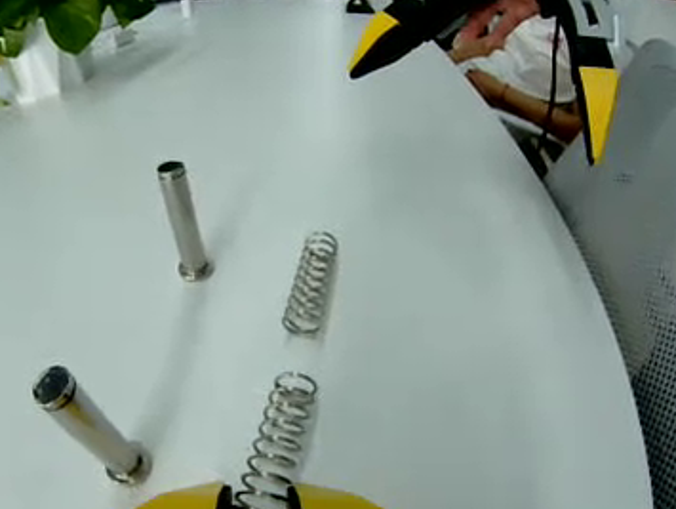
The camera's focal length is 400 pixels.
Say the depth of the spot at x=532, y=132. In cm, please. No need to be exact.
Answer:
Roughly 85 centimeters from the viewpoint.
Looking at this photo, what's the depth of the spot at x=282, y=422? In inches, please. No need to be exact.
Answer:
The depth is 5 inches.
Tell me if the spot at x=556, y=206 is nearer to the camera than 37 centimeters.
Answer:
yes
